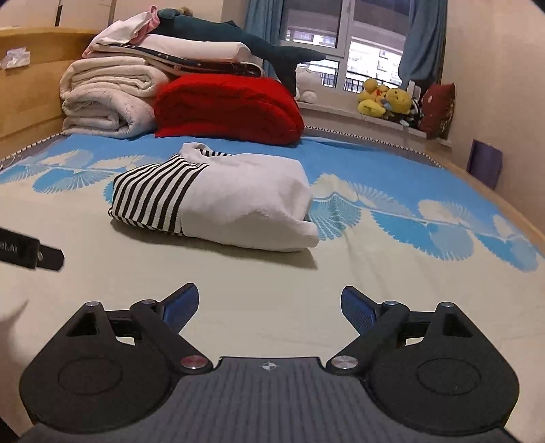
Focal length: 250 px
Question: Camera distance of the spot at 397,138?
Answer: 129.6 centimetres

Question: Is the spot at 466,130 less than 230 centimetres away from where the picture was taken? Reply YES or NO.
Answer: YES

Question: Who's farther from the camera here, the spot at 229,296 or the spot at 316,153?
Answer: the spot at 316,153

Question: Depth estimate for the spot at 296,265, please.
Answer: 33.5 centimetres

Question: Determine whether the spot at 464,238 is positioned at a distance of less than 90 centimetres from the camera. Reply YES or NO.
Answer: YES

Question: Please report the distance between the lens and the spot at 100,113.
Answer: 83.9 centimetres

